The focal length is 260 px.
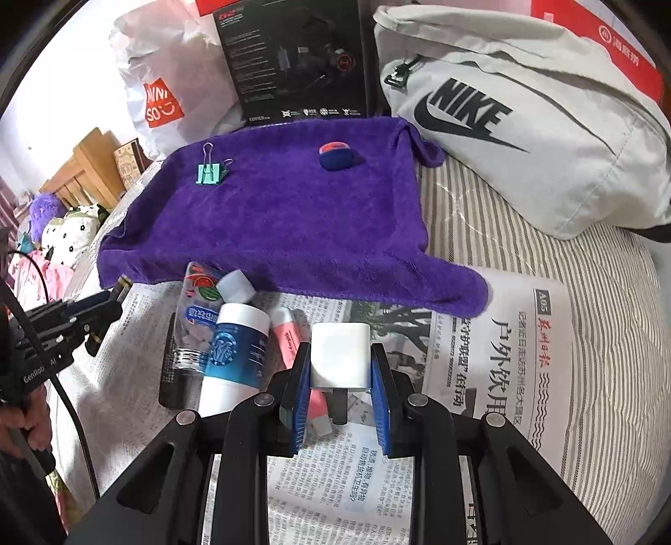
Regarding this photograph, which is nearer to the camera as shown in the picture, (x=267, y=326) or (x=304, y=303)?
(x=267, y=326)

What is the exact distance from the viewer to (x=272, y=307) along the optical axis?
186 mm

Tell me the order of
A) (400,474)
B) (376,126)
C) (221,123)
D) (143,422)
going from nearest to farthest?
(400,474) < (143,422) < (376,126) < (221,123)

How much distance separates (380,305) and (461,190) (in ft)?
0.518

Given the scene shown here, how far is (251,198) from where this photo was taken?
0.814 ft

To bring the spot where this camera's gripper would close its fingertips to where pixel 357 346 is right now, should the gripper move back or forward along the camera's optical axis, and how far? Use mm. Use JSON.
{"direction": "back", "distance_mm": 26}

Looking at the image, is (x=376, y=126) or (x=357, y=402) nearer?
(x=357, y=402)

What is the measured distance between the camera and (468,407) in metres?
0.133

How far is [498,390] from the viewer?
0.133 meters

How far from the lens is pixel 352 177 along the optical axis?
245mm

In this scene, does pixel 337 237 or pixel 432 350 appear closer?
pixel 432 350

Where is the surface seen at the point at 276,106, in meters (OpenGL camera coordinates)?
(-0.101, 0.283, -0.328)

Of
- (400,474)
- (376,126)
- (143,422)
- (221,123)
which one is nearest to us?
(400,474)

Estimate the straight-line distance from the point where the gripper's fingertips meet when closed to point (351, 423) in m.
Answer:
0.048

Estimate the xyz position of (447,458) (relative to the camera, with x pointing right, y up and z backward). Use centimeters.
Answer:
(2.6, -4.3, -4.9)

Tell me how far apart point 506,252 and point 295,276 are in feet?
0.577

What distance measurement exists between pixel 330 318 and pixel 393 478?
11.4 cm

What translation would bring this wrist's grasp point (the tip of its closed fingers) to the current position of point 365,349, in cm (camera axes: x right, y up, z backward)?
(0.9, 1.0, 2.6)

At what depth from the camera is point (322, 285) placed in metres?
0.172

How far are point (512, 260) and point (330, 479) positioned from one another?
21.3 cm

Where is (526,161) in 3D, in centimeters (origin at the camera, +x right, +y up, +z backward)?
(16.2, 10.8, -16.2)

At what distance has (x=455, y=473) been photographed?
0.145 feet

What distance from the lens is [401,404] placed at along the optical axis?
0.240 feet

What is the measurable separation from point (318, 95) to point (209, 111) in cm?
18.2

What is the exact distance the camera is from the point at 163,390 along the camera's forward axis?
147mm

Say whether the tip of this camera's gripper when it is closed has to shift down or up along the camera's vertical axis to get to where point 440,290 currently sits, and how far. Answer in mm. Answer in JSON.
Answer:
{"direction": "up", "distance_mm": 34}

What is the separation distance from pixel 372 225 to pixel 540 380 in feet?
0.583
